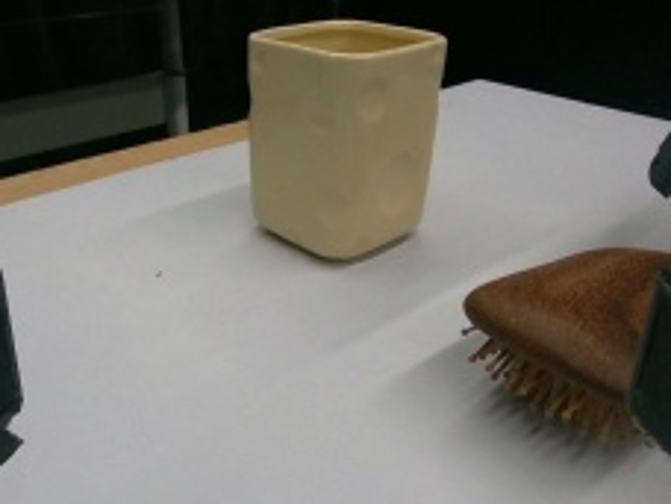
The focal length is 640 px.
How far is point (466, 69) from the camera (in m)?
1.208
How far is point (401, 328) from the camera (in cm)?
30.3
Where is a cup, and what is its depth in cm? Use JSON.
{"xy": [345, 75], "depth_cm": 29.0}
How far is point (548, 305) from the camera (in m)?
0.239
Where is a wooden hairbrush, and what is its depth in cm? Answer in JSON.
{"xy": [557, 313], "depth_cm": 23.6}
